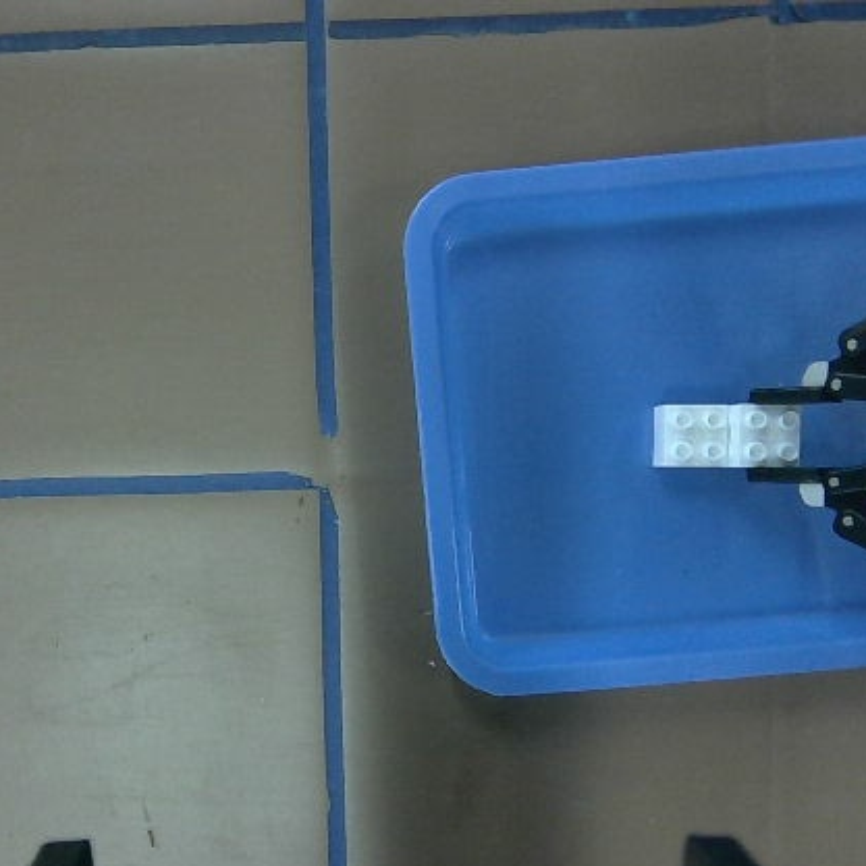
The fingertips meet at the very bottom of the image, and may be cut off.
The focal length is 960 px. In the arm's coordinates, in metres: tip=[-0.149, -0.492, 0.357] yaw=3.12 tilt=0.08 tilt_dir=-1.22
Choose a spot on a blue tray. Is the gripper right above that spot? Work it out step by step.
Blue tray: pixel (588, 295)
Where the gripper would land: (362, 587)
Gap right in the image: about 0.122 m
Gap up in the image: about 0.157 m
Image right, in the arm's axes = (cos(yaw), sin(yaw)) = (cos(3.12), sin(3.12)) = (-1.000, 0.022)
Image up, in the arm's axes = (-sin(yaw), cos(yaw)) = (-0.022, -1.000)
Move = gap right * image right + gap up * image up = 0.122 * (-1.000, 0.022) + 0.157 * (-0.022, -1.000) = (-0.125, -0.154) m
Goal = tip + move = (-0.149, -0.492) + (-0.125, -0.154) = (-0.274, -0.646) m
Length of the move = sqrt((-0.125)^2 + (-0.154)^2) = 0.198 m
Lined up (within 0.02 m)? 0.198 >= 0.02, so no
